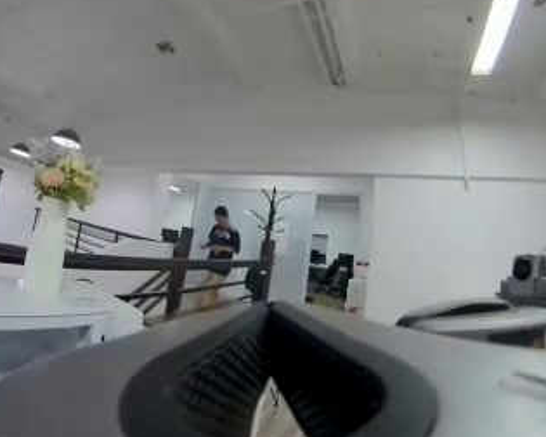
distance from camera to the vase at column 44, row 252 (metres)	0.49
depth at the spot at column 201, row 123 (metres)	3.65
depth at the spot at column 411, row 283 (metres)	2.76
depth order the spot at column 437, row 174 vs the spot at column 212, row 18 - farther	spot at column 437, row 174
